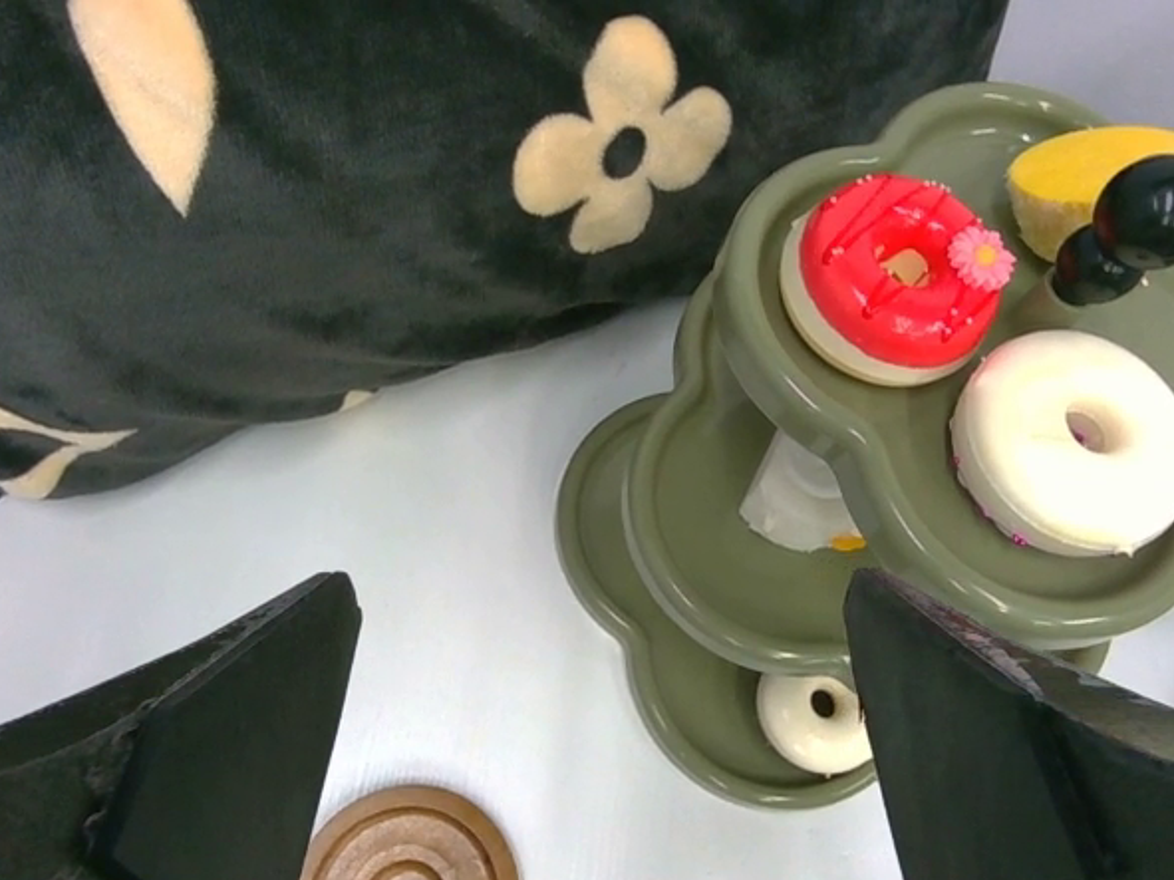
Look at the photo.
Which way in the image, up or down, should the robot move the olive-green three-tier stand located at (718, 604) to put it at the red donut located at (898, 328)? up
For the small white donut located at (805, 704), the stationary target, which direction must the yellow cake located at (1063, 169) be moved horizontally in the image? left
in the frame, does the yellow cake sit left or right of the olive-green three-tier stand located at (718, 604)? right
